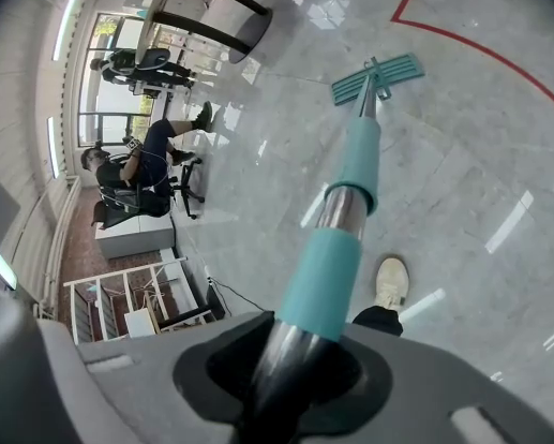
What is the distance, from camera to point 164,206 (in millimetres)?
1352

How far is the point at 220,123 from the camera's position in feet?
3.957

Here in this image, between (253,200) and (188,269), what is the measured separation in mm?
2334

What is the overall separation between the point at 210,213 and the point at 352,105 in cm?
134.4

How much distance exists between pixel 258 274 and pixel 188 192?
124.8 cm

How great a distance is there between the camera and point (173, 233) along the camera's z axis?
111.11 inches

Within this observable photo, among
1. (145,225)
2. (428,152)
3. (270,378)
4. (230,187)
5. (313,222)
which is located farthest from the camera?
(145,225)

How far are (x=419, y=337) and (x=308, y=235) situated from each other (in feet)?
1.929

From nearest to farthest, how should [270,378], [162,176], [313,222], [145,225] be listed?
[270,378] → [313,222] → [162,176] → [145,225]

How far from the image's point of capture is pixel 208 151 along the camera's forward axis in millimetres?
1403

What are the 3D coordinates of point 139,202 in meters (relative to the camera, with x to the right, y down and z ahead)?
(-1.184, -0.193, 1.175)

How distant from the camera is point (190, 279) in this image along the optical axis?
2552 millimetres

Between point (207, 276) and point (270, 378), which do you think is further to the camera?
point (207, 276)

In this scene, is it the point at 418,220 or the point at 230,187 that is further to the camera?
the point at 230,187

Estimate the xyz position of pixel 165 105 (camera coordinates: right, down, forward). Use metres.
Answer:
(-2.735, -2.892, 3.134)

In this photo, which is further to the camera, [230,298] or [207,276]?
[207,276]

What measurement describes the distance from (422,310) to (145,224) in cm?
359.7

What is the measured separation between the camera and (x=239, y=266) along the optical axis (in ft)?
3.770

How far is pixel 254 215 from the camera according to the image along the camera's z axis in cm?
94.9

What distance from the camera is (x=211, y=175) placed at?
4.473ft

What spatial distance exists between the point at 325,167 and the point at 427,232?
413 mm

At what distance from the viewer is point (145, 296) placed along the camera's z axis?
1.203 metres

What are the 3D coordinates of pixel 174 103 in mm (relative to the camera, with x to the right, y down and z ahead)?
(-2179, -2535, 2746)
